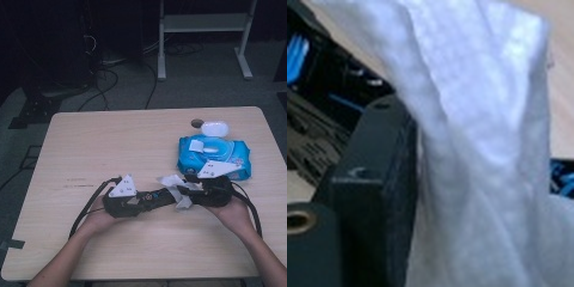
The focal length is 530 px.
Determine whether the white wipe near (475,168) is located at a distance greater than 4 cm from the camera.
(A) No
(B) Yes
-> (B)
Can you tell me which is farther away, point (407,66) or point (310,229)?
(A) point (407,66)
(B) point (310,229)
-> (A)
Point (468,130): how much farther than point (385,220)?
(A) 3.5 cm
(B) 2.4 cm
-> (B)
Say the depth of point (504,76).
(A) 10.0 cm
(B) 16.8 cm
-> (A)
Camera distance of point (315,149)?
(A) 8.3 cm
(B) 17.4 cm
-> (B)
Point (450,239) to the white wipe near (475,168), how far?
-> 1.3 cm
